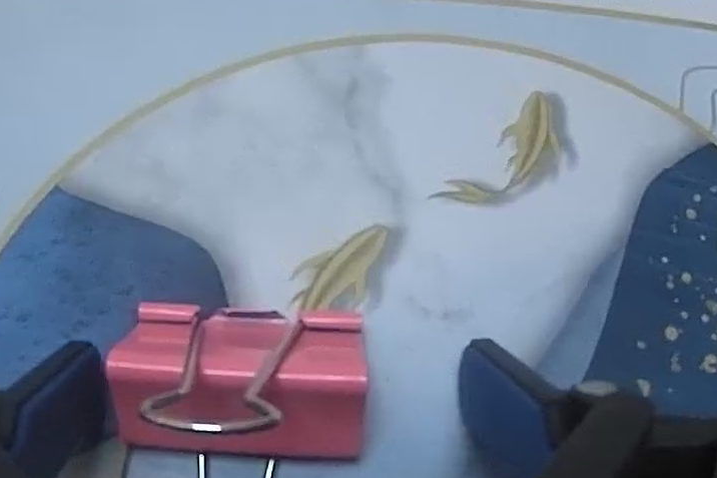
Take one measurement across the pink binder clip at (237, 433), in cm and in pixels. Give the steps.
True span ≈ 5.0 cm
Edge pixels: (119, 428), (363, 439)
Apparent span = √((363 - 119)² + (439 - 428)²) = 244 px
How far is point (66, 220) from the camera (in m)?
0.19
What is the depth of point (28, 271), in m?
0.18
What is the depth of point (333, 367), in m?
0.14
